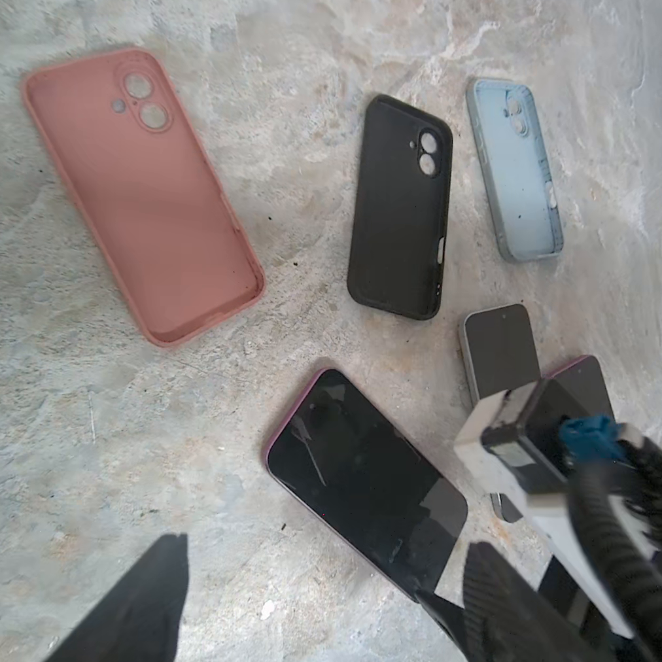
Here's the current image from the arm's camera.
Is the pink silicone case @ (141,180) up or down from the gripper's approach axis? Up
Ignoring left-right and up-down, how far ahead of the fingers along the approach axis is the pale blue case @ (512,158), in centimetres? 33.7 cm
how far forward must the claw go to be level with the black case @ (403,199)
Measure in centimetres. 26.1 cm
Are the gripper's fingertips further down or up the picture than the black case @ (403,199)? Down
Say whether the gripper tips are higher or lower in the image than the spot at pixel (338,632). Higher
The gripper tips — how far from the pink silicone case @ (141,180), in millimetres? 217 mm
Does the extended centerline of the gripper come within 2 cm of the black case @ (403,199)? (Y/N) N
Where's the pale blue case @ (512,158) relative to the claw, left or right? Right
